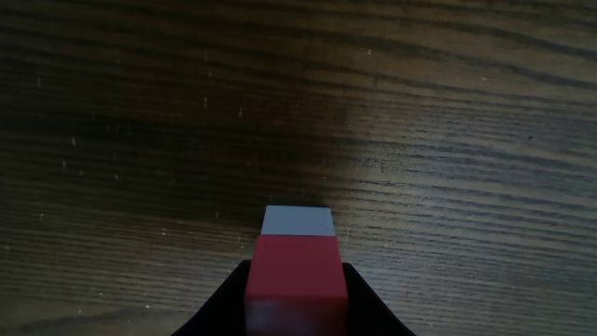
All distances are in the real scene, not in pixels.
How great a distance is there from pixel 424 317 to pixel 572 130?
0.321 ft

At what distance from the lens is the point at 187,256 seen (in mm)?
130

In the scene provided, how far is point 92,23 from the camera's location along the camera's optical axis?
10.1cm

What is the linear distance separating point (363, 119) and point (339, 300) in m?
0.064

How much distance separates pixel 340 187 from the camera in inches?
4.69

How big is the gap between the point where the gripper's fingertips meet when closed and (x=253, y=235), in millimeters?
35

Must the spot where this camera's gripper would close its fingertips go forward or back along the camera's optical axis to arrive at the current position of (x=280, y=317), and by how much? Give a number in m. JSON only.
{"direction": "back", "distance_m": 0.024}

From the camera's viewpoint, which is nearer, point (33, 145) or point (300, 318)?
point (300, 318)

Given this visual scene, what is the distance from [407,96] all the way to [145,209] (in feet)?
0.364

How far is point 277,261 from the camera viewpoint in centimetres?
8.2

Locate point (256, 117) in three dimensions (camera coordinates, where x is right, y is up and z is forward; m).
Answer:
(-0.013, 0.019, 0.111)

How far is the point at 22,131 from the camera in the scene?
113 mm

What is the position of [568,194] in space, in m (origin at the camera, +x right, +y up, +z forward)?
(0.110, -0.010, 0.119)

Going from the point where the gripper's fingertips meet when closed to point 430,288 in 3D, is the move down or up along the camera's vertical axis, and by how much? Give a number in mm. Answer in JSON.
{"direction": "down", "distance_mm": 18}

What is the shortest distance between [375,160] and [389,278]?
0.056m

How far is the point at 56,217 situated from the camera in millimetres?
125

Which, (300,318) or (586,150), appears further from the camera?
(586,150)

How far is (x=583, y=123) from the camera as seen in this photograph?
110 mm

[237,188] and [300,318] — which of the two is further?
[237,188]

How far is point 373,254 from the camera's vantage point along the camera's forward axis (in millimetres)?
129

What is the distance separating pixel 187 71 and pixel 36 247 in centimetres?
10.3

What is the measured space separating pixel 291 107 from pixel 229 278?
0.061 m

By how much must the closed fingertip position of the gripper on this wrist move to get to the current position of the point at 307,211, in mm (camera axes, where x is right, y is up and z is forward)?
(6, 19, 21)

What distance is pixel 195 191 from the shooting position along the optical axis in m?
0.120

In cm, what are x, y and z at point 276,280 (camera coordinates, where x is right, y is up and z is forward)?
(-0.4, -2.8, 7.6)
